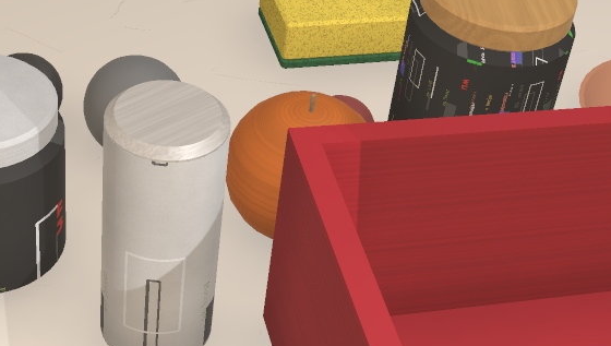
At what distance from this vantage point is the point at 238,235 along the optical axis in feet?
2.260

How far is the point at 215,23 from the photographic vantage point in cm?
83.5

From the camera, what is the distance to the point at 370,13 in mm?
803

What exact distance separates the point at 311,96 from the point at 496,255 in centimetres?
12.1

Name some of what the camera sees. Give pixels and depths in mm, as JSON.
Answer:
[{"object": "sponge", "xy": [336, 13], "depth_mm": 799}, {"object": "can", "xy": [162, 219], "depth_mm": 549}]

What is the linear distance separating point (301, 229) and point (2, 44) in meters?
0.313

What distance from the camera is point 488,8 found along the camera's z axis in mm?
624

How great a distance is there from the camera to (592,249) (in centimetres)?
65.7

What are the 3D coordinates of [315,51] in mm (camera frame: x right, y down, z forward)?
(6, -75, 803)

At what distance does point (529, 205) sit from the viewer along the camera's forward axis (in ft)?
2.046

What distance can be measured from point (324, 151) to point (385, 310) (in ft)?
0.326

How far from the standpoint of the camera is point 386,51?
2.686 ft

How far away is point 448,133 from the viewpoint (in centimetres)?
57.9

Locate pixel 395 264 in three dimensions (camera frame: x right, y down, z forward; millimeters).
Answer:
(43, 44, 628)
